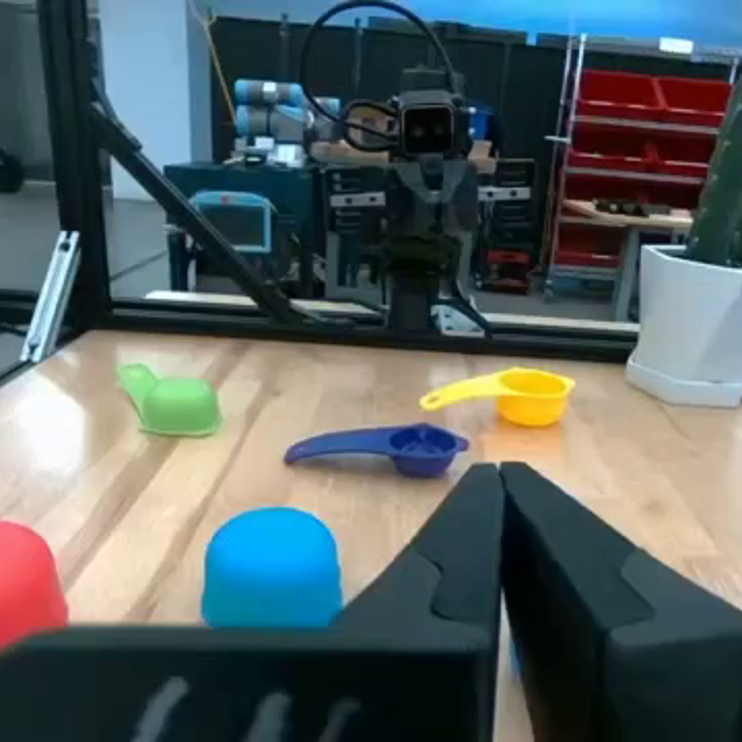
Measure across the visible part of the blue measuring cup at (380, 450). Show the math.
Actual size: about 12.7 cm
Endpoints: (289, 450), (464, 450)
Size in pixels = 464 - 289 = 175 px
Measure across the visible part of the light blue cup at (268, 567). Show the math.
Actual size: about 6.5 cm
Endpoints: (205, 567), (339, 567)
Size in pixels = 339 - 205 = 134 px
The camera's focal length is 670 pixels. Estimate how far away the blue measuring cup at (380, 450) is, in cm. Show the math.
Distance from the camera = focal length * actual size / size in pixels = 670 * 12.7 / 175 = 48.6 cm
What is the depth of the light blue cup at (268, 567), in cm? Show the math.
Distance from the camera = focal length * actual size / size in pixels = 670 * 6.5 / 134 = 32.5 cm
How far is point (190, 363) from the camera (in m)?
0.66
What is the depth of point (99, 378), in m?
0.61
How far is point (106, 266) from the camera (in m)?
0.73
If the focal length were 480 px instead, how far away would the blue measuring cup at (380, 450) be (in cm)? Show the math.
Distance from the camera = focal length * actual size / size in pixels = 480 * 12.7 / 175 = 34.8 cm
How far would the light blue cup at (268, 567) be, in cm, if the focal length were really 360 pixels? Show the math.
Distance from the camera = focal length * actual size / size in pixels = 360 * 6.5 / 134 = 17.5 cm
